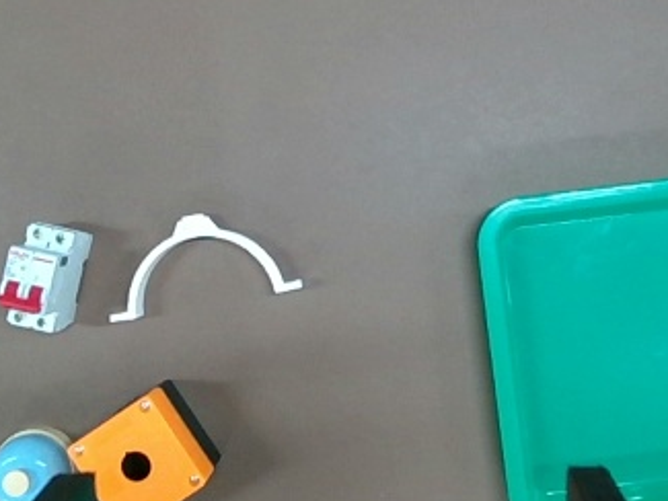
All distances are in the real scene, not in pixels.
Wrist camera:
- Please compute the straight-line distance between point 662,335 and point 284,294. Tell me briefly.
- They're about 305 mm apart.
- What depth does the camera see point 498,329 at? Tell me briefly.
- The camera is 608 mm from point 498,329.
- From where this photo was taken, how far away is point 50,124? Tell me briefly.
- Around 651 mm.
- Camera distance of point 662,335? Tell me briefly.
- 626 mm or so.
